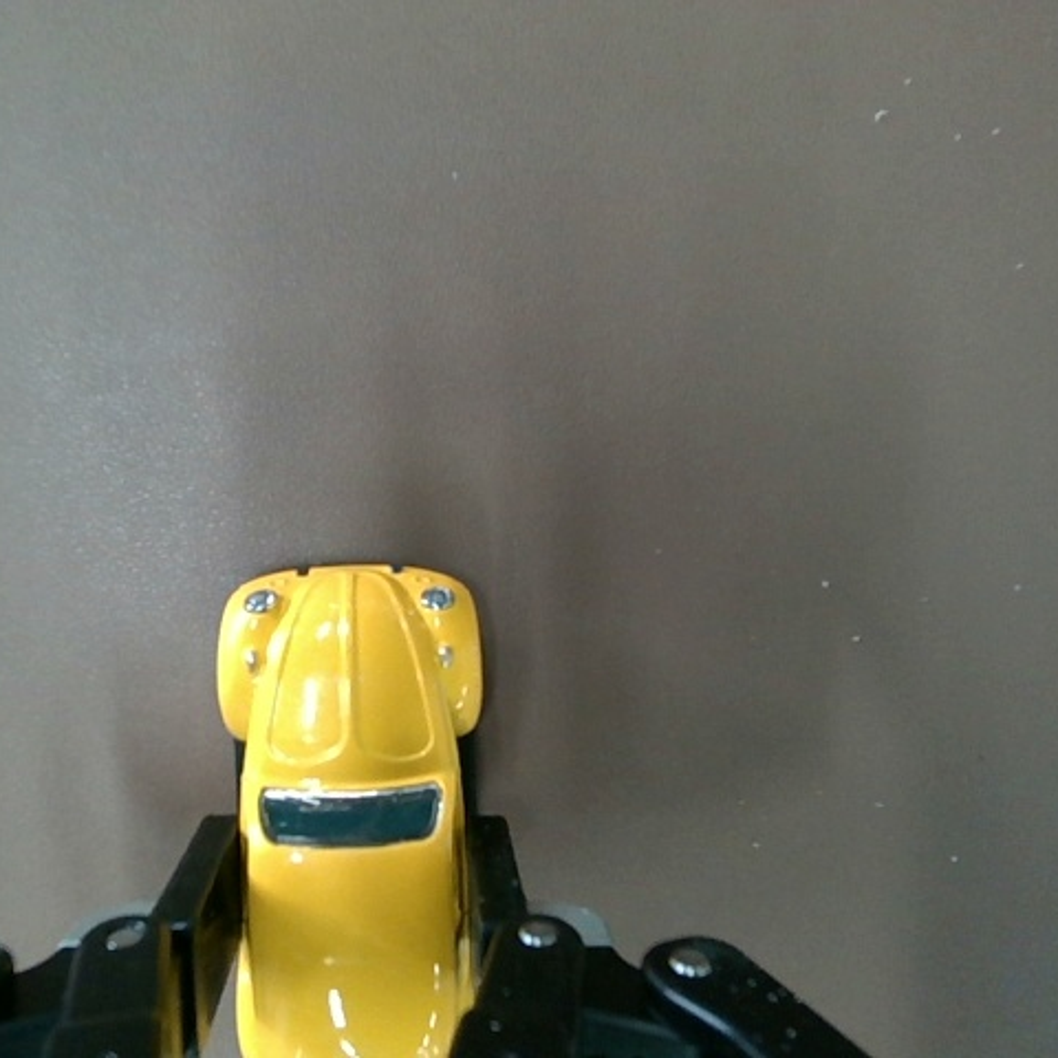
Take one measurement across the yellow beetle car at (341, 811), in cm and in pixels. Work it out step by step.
Physical size ~ 3.8 cm
Opposite edges: (239, 811), (463, 811)
Size in the image = 463 - 239 = 224 px
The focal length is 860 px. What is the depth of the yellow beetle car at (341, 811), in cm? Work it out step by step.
Distance = focal length * physical size / size in the image = 860 * 3.8 / 224 = 14.6 cm
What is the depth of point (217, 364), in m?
0.164
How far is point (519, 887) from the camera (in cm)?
13.2
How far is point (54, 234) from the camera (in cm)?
16.0
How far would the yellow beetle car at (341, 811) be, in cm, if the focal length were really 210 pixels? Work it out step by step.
Distance = focal length * physical size / size in the image = 210 * 3.8 / 224 = 3.6 cm
